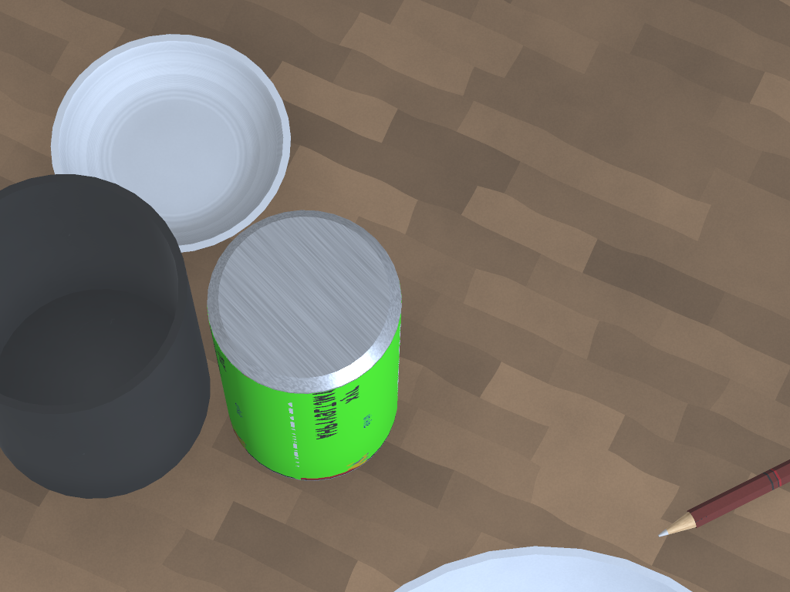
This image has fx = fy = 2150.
Operator: Given the bowl at 178,133 and the can at 307,342, return the one closer to the camera.
Robot: can
Operator: Quick one: the spot at 378,380 nearer the lens than the spot at 138,56?
Robot: yes
Operator: Can you tell if the spot at 89,309 is closer to the camera than the spot at 261,275?
Robot: no
Operator: If you measured from the camera, would the spot at 103,173 or the spot at 36,437 be closer?
Robot: spot at 36,437
Operator: I want to know how far the spot at 207,146 is from the camera. (Unit: centimetres)
Robot: 87.4
Operator: How far does the can at 307,342 sit from the bowl at 178,133, in centimetres?
Robot: 18.4
